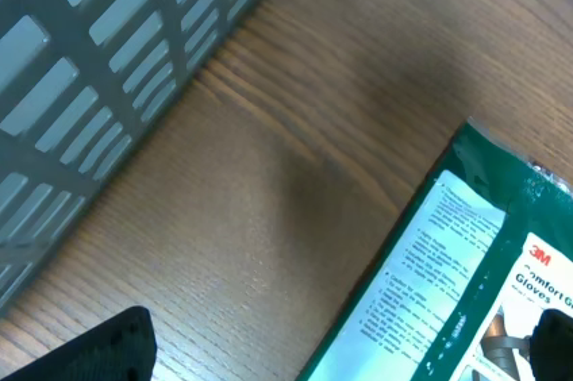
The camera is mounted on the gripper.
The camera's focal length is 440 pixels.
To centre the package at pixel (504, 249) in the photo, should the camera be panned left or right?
Right
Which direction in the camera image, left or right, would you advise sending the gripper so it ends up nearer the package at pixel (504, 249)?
Right
